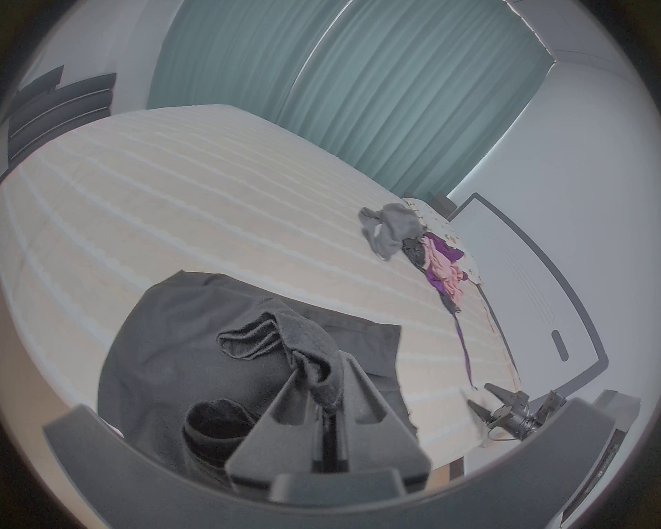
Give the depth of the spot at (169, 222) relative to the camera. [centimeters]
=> 21.5 centimeters
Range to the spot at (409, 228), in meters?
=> 0.509 meters
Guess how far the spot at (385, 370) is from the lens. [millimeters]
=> 236 millimeters
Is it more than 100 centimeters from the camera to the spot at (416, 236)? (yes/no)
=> No
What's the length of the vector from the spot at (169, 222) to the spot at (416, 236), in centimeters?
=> 69.6 centimeters
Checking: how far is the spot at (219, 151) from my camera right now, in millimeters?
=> 409 millimeters
